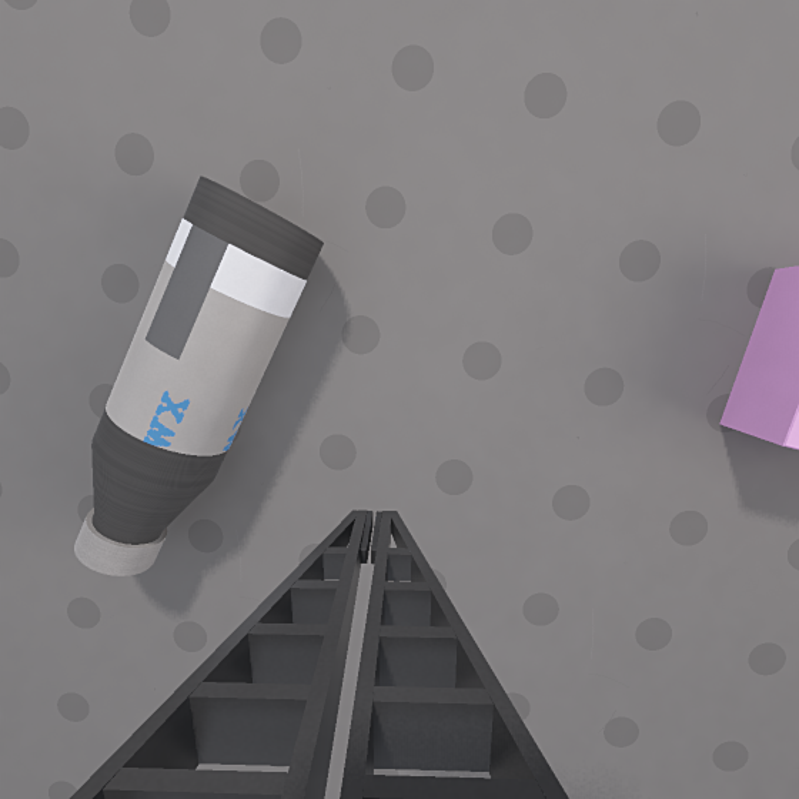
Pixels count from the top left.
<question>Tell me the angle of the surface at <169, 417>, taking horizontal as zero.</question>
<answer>16°</answer>
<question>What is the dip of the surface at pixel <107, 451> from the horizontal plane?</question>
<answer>23°</answer>
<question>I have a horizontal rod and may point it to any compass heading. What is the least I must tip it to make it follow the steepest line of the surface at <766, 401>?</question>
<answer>90°</answer>
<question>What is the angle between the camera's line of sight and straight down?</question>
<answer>10°</answer>
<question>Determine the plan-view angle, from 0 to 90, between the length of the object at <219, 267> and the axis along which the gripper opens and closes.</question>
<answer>63°</answer>
